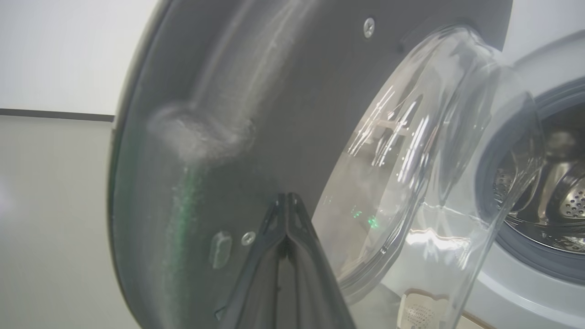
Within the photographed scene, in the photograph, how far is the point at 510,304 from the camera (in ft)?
1.365

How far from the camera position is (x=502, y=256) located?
43.4cm

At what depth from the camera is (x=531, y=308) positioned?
0.393m

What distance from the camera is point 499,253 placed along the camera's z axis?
43.7cm
